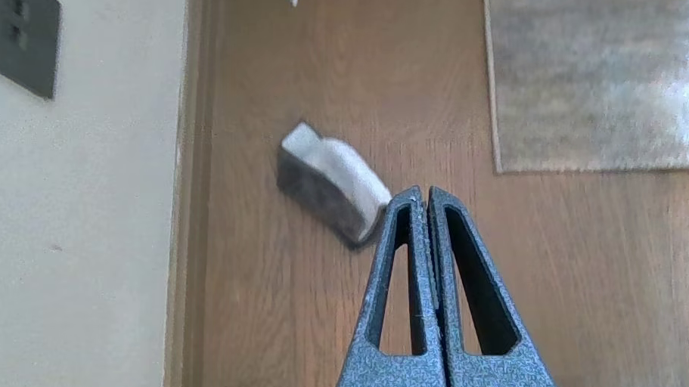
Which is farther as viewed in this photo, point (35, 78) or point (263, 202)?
point (263, 202)

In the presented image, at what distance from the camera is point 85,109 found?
45.4cm

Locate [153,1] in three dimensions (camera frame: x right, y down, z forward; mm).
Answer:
(-216, -217, 596)

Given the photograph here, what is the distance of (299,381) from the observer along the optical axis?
634 millimetres

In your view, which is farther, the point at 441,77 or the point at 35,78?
the point at 441,77

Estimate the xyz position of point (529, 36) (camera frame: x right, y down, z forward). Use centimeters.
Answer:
(26.6, -22.4, 70.6)

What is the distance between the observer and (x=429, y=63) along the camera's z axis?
28.35 inches

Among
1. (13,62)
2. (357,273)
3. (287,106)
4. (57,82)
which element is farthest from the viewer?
(287,106)

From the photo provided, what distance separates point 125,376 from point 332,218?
297 mm

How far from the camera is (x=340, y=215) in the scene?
0.646 m

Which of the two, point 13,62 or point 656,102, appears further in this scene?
point 656,102

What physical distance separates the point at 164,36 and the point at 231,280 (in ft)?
1.031

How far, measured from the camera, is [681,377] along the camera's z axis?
23.15 inches

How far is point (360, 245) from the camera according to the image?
668 millimetres

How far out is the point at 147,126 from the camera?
22.30 inches

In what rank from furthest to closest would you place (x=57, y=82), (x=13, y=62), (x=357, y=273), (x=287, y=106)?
(x=287, y=106)
(x=357, y=273)
(x=57, y=82)
(x=13, y=62)

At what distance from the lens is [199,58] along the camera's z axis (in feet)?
2.324

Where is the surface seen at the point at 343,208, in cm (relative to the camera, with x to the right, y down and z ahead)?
(-0.1, 2.0, 64.4)

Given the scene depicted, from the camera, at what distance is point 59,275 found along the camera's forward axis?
1.337ft

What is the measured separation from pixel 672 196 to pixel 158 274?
671 millimetres

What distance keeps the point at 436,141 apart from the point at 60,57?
0.449 metres

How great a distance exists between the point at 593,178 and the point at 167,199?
0.556m

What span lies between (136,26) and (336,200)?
0.968 feet
